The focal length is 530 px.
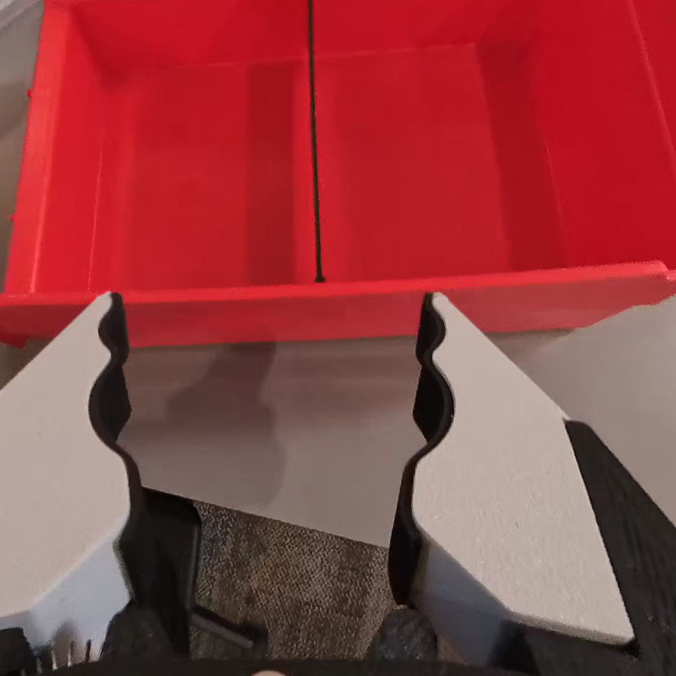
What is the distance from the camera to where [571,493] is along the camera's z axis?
0.08 meters

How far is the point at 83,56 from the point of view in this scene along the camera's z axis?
0.950ft

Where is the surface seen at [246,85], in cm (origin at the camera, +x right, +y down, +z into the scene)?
(-6.0, -15.8, 32.3)

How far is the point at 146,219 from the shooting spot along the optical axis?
0.29 metres

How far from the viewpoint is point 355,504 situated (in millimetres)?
258

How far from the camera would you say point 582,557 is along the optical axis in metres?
0.07

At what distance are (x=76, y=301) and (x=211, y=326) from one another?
0.190 feet

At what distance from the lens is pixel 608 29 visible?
263 millimetres

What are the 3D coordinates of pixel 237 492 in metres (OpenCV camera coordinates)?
(-0.052, 0.076, 0.257)

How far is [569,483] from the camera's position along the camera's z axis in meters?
0.08

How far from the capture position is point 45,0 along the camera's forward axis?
276mm

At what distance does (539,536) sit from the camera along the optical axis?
0.07 m

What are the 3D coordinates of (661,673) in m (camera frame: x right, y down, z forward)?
(0.033, 0.036, 0.061)
